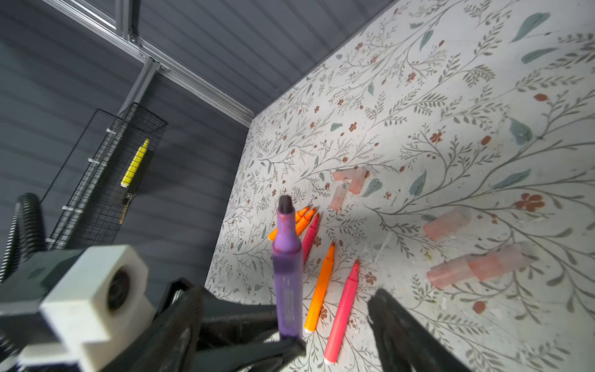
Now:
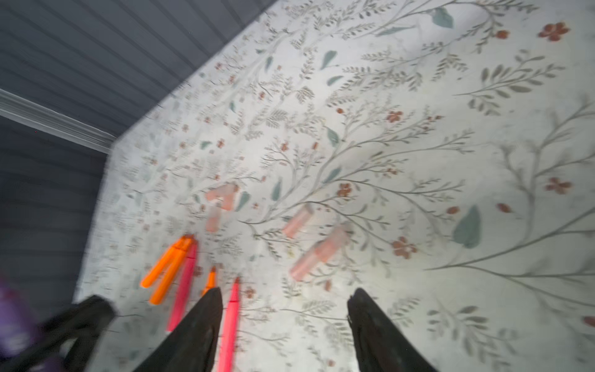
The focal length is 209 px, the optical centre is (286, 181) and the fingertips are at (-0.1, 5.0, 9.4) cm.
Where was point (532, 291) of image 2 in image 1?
out of view
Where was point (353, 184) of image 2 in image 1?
[549, 198]
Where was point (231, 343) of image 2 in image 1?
[346, 315]
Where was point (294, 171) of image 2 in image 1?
[447, 167]
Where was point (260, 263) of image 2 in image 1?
[386, 253]
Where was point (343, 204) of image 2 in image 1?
[525, 219]
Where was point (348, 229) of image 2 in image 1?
[528, 253]
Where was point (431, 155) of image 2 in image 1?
out of view
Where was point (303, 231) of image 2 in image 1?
[451, 237]
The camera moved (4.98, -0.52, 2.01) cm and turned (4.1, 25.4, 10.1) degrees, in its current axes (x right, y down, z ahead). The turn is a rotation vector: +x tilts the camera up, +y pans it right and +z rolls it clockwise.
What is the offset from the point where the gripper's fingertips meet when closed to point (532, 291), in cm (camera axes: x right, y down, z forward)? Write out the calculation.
In image 1: out of view, so can't triangulate
Depth by eye ≈ 14.0 cm
Right of the camera ≈ 16.5 cm
Down from the camera ≈ 6.9 cm
Offset = (right, down, depth) − fingertips = (16.5, 6.9, 14.0) − (-0.1, 5.0, 9.4) = (16.6, 1.9, 4.6) cm
Is that point where the fingertips would close? no
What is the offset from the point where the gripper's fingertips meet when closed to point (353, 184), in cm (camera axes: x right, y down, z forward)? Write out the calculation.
In image 1: (549, 198)
Lens distortion: small
With the camera's turn undone = (549, 198) rotated by (-4.1, -25.4, -10.1) degrees = (389, 180)
Parallax in x = 389 − 353 = 36 px
Pixels from centre = 389 − 286 = 103 px
Depth = (focal length × move right − pixels from centre × move ahead) / parallax = (209 × 4.98 − 103 × 2.01) / 36 = (1040.82 − 207.03) / 36 = 833.79 / 36 = 23.2 cm
Right of the camera = (x − centre x) × depth / focal length = (353 − 286) × 23.2 / 209 = 7.4 cm
Down from the camera = (y − centre y) × depth / focal length = (184 − 181) × 23.2 / 209 = 0.3 cm
Offset = (right, down, depth) − fingertips = (7.4, 0.3, 23.2) − (-0.1, 5.0, 9.4) = (7.5, -4.7, 13.8) cm
Is that point where the fingertips would close? no
